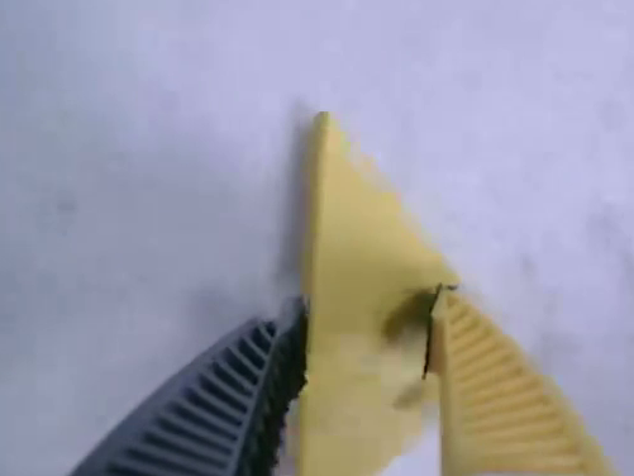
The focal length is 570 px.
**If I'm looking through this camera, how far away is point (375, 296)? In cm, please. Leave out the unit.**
12.6

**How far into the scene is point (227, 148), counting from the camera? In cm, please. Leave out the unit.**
12.1

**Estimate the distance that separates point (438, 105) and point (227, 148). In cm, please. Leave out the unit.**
4.5

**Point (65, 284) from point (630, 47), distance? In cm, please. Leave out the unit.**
13.0

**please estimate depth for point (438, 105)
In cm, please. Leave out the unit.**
11.7

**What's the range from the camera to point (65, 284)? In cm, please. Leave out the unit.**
13.3

